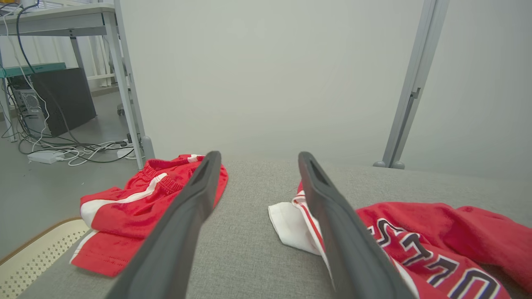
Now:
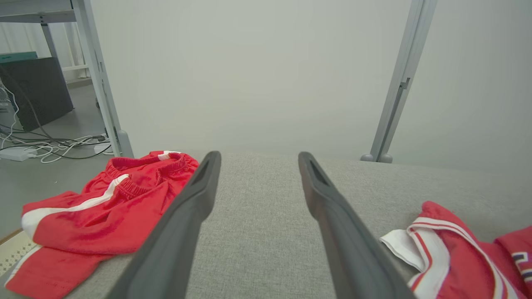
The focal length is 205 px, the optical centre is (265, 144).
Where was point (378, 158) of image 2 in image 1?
[390, 165]
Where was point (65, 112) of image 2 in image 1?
[89, 118]
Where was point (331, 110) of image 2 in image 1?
[344, 118]
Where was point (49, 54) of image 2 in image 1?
[76, 64]
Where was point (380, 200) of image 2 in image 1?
[391, 201]
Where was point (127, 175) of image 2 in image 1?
[166, 173]
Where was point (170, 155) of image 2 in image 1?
[198, 158]
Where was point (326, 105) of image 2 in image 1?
[339, 114]
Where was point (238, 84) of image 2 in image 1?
[255, 94]
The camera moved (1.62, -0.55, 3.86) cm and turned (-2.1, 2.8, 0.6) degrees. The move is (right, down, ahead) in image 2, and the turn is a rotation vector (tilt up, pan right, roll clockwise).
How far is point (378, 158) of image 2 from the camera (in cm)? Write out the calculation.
In image 1: (390, 165)
Lens distortion: small
Corrected for the turn = (390, 165) rotated by (2.1, -2.8, -0.6) degrees = (376, 156)
Shift in x = 376 - 378 = -2 px, too small to triangulate
Depth by eye ≈ 71.4 cm
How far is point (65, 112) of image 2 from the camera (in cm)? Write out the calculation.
In image 1: (89, 118)
Lens distortion: too large to triangulate
Depth by eye ≈ 155.5 cm
